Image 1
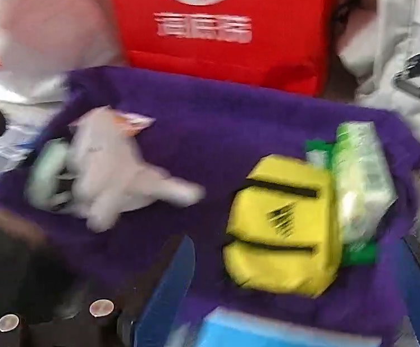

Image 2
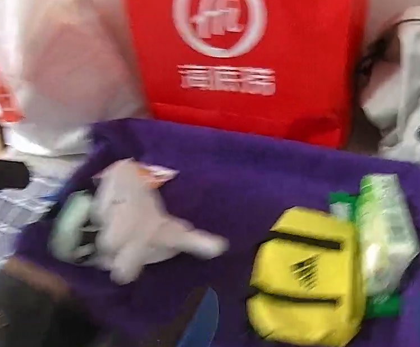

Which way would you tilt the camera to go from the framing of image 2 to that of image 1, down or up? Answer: down
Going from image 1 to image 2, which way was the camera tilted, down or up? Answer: up
